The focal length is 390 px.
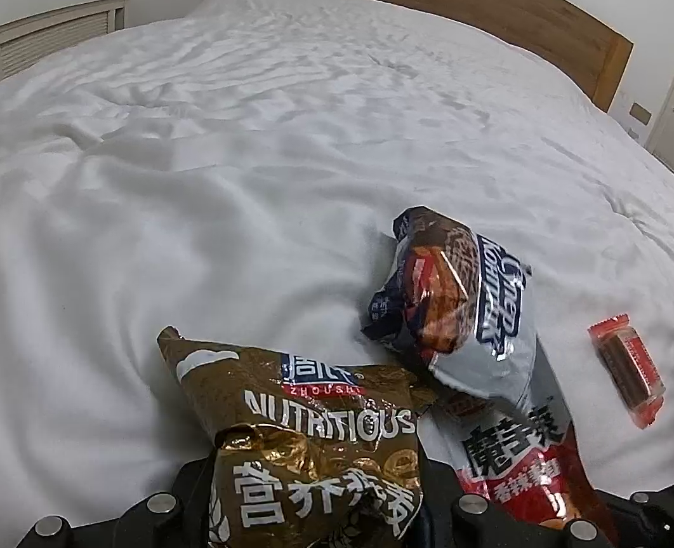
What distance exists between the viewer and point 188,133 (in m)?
0.211

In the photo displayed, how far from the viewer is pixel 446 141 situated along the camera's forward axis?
30.6 centimetres

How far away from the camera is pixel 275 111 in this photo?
27.5 centimetres

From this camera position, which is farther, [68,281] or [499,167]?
[499,167]

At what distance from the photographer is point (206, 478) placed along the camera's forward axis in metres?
0.076

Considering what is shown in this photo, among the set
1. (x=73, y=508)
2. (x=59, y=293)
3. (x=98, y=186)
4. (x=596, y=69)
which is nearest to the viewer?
(x=73, y=508)

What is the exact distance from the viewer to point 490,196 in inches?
9.50

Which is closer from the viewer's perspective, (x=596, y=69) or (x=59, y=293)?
(x=59, y=293)

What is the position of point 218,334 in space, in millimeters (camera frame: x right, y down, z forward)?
(-36, 18, 113)

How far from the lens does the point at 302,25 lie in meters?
0.844

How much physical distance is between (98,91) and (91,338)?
28.0cm

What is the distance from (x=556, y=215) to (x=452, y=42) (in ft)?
3.635

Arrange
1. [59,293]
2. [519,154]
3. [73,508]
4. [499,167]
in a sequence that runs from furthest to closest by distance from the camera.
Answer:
[519,154], [499,167], [59,293], [73,508]

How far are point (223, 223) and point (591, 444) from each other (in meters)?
0.174

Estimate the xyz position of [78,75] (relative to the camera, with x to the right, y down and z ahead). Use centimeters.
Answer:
(-25.7, -21.7, 29.9)

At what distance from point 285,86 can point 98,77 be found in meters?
0.192

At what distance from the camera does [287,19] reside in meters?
0.863

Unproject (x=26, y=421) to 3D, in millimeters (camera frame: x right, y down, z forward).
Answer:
(-82, 36, 73)

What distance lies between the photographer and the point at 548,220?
0.243m

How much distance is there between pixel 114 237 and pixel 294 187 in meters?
0.087

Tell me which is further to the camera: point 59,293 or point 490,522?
point 59,293

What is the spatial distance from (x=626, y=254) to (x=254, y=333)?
28.9 cm

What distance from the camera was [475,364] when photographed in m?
0.121
